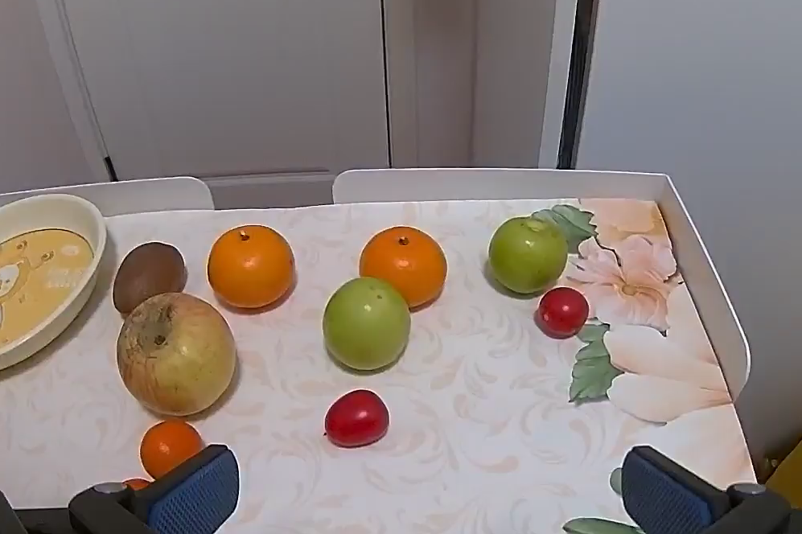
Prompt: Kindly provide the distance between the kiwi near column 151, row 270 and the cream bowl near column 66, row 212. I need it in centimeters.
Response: ~15.4 cm.

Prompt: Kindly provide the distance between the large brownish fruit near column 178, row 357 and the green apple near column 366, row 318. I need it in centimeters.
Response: ~11.2 cm.

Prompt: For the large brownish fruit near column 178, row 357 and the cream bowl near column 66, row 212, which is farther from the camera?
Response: The cream bowl.

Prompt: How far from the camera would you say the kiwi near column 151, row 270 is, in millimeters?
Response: ~401 mm.

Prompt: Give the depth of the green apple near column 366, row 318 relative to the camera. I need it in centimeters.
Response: ~35.1 cm.

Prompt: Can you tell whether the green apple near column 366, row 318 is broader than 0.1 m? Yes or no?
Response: No.

